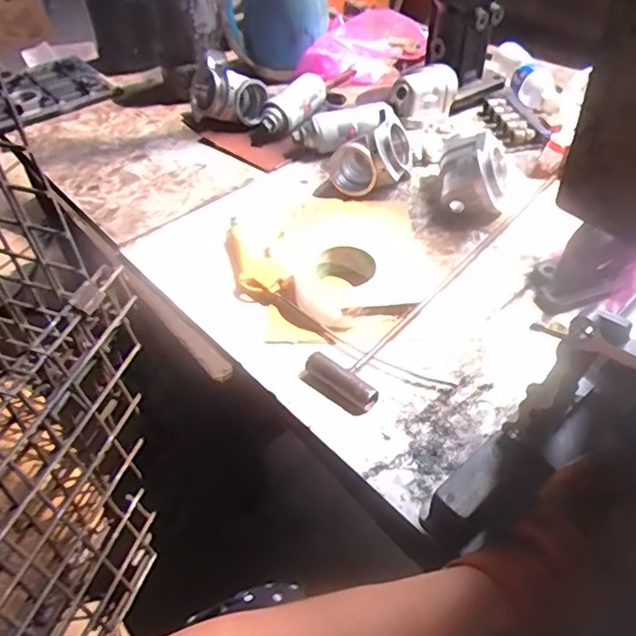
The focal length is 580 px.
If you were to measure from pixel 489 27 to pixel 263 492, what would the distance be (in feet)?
2.909

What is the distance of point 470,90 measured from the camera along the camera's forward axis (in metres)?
1.036

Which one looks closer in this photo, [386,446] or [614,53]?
[614,53]

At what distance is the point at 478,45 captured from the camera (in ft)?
3.316

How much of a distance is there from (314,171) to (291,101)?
6.01 inches

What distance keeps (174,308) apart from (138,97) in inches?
24.07

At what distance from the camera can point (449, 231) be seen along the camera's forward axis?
0.799m

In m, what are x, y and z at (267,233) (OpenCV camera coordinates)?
(-0.068, -0.115, 0.798)

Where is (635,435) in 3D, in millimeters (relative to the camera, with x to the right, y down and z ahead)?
(242, 90, 430)

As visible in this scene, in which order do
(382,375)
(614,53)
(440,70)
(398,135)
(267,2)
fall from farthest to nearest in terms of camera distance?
(267,2)
(440,70)
(398,135)
(382,375)
(614,53)

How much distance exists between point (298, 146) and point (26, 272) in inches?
17.44

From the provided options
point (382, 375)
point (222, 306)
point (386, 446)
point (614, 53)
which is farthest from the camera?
point (222, 306)

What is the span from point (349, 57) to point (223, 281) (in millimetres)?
656

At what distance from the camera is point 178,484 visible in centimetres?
89.2

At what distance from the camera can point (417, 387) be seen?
618 mm

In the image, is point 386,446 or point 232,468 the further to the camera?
point 232,468

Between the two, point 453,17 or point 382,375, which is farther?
point 453,17

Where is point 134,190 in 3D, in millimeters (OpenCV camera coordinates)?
(-274, -190, 886)

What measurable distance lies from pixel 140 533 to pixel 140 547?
0.035m

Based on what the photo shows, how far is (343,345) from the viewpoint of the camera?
0.666m

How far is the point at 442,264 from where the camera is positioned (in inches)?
29.57

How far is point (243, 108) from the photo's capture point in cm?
102.3

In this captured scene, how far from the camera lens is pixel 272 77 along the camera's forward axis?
3.655 ft
